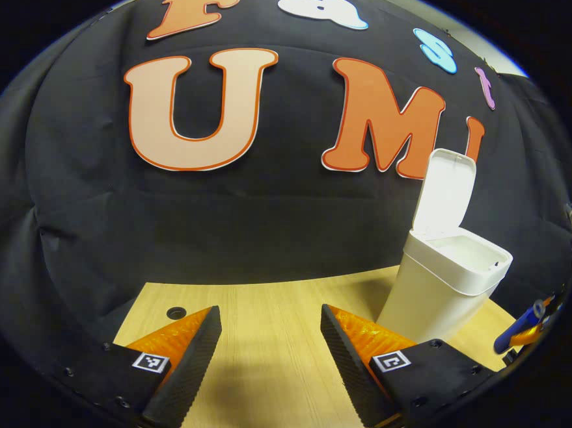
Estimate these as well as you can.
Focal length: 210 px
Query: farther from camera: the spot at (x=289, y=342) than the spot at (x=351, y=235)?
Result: No.
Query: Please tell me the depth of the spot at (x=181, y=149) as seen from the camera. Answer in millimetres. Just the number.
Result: 369
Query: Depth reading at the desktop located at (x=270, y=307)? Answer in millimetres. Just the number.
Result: 535
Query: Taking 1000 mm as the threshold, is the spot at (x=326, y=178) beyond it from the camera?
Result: No.
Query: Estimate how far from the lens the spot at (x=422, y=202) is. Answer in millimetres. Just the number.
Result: 368
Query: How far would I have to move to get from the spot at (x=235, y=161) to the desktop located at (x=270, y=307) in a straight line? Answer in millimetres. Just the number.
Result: 448
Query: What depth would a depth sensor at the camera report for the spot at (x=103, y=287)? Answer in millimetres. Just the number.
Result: 389
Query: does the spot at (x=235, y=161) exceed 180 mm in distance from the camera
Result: Yes.
